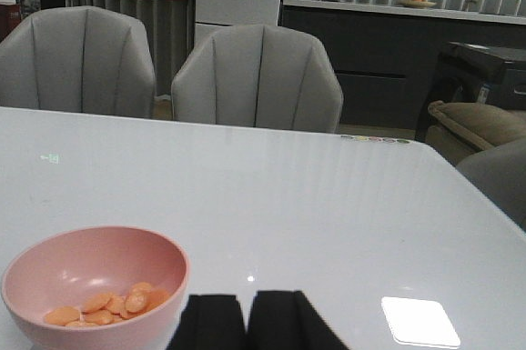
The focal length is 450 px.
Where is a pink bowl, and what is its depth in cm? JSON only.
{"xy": [84, 263], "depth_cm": 38.7}
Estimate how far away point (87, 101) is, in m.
1.33
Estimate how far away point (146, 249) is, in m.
0.40
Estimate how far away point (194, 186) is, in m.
0.63
